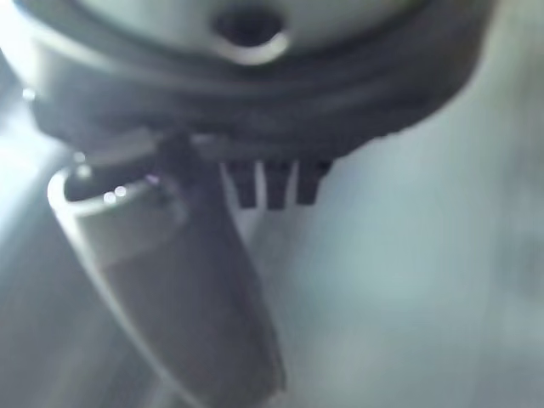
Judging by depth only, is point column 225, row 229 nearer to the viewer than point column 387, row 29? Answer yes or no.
no
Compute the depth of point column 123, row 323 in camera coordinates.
2.4 in
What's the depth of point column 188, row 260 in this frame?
2.5 in
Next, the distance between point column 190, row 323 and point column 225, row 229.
1.0 in
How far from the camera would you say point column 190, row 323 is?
2.7 in
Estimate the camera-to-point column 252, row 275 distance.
3.0 in
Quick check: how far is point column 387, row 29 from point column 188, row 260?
2.4 in
